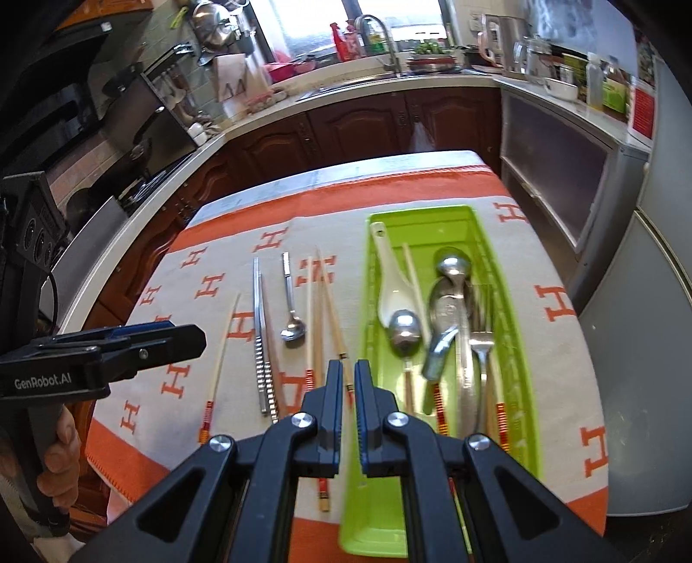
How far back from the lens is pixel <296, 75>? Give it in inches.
Around 41.0 inches.
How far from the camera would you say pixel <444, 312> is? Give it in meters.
Roughly 0.217 meters from the viewpoint.
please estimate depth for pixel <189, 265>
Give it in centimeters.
It's about 41.2 centimeters away.
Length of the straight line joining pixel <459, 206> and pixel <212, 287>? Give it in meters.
My estimate is 0.341 meters.
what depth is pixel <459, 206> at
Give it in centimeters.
Somewhere near 25.1 centimeters.
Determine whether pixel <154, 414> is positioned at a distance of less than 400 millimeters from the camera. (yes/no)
Yes
